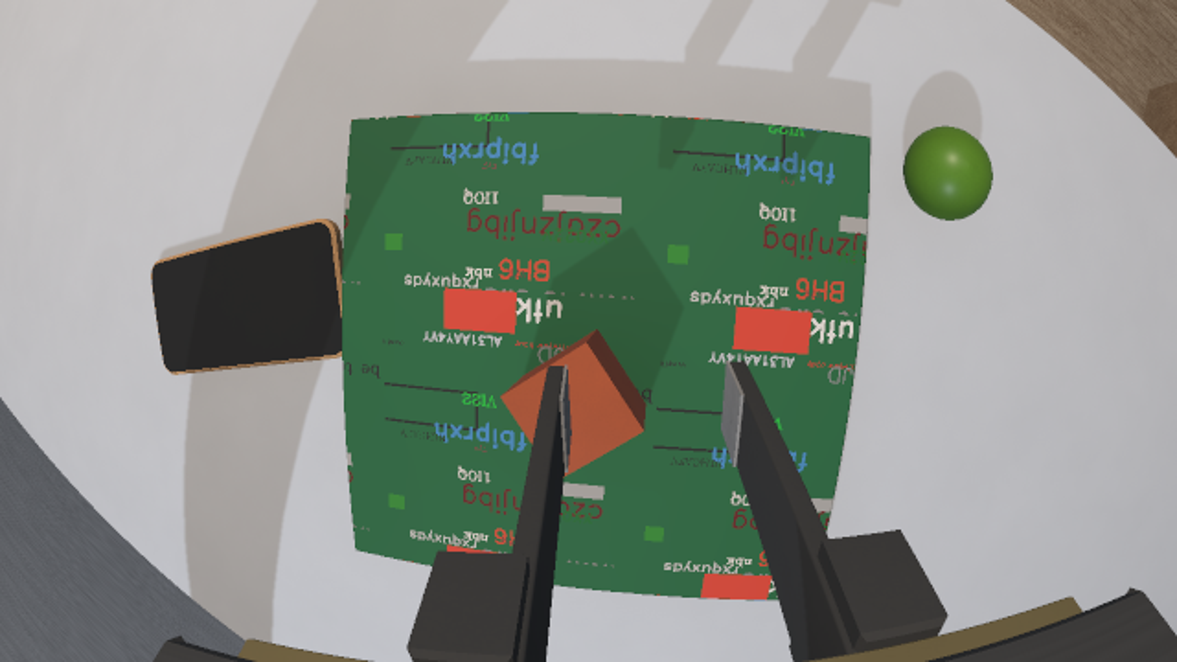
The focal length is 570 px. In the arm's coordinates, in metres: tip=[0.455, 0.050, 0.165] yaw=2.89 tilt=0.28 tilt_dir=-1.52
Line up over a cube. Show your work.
Cube: at (591, 399)
Going straight down, the gripper lands at: (650, 352)
Offset right in the picture ≈ -0.021 m
Offset up in the picture ≈ -0.011 m
Picture right, in the arm's axes = (cos(yaw), sin(yaw)) = (cos(2.89), sin(2.89)) = (-0.969, 0.249)
Picture up, in the arm's axes = (-sin(yaw), cos(yaw)) = (-0.249, -0.969)
Move = offset right * picture right + offset up * picture up = -0.021 * (-0.969, 0.249) + (-0.011) * (-0.249, -0.969) = (0.023, 0.005) m
Goal = tip + move = (0.455, 0.050) + (0.023, 0.005) = (0.478, 0.055) m
Length of the move = sqrt(0.023^2 + 0.005^2) = 0.024 m
Lined up before moving (within 0.02 m)? 0.024 >= 0.02, so no
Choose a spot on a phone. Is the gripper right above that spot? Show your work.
Phone: at (252, 300)
Going straight down, the gripper lands at: (650, 352)
Offset right in the picture ≈ -0.213 m
Offset up in the picture ≈ 0.026 m
Picture right, in the arm's axes = (cos(yaw), sin(yaw)) = (cos(2.89), sin(2.89)) = (-0.969, 0.249)
Picture up, in the arm's axes = (-sin(yaw), cos(yaw)) = (-0.249, -0.969)
Move = offset right * picture right + offset up * picture up = -0.213 * (-0.969, 0.249) + 0.026 * (-0.249, -0.969) = (0.200, -0.078) m
Goal = tip + move = (0.455, 0.050) + (0.200, -0.078) = (0.655, -0.028) m
Length of the move = sqrt(0.200^2 + (-0.078)^2) = 0.215 m
Lined up (within 0.02 m)? 0.215 >= 0.02, so no
